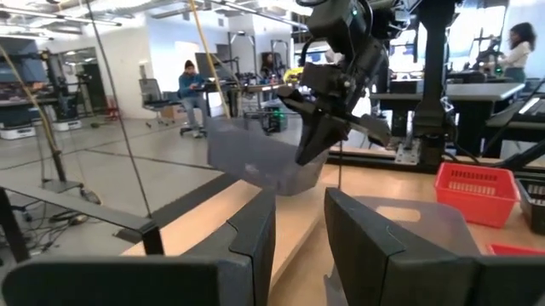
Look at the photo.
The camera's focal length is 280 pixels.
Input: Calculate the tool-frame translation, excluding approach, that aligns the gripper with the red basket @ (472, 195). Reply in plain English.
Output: Go 30.4 centimeters to the right and 15.2 centimeters down.
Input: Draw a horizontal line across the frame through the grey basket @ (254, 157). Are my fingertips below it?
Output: Yes.
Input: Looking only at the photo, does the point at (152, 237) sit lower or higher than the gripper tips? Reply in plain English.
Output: In the photo, the point at (152, 237) appears lower than the gripper tips.
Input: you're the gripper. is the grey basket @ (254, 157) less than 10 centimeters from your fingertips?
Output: No
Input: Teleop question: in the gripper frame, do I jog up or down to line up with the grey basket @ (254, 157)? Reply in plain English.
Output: You'd move down.
